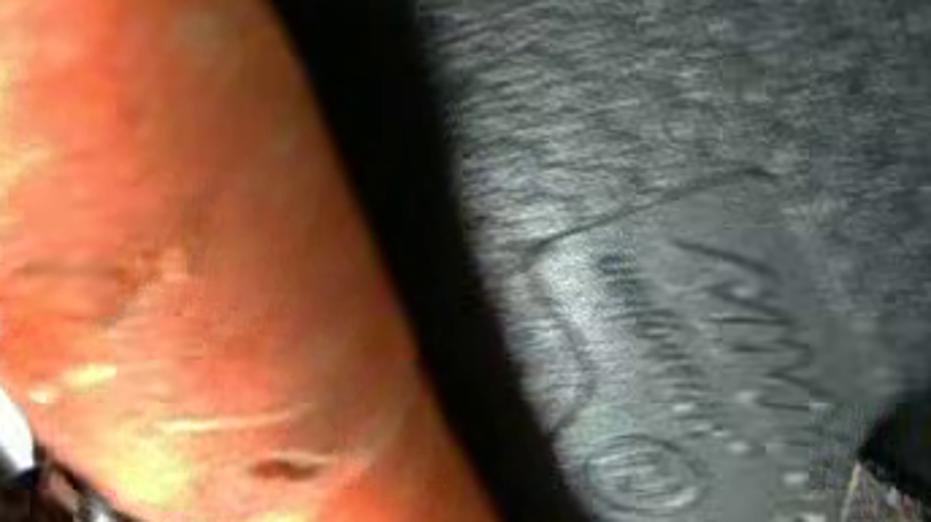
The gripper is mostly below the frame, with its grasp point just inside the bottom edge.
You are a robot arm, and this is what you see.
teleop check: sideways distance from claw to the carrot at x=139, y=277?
Left by 2.2 centimeters.
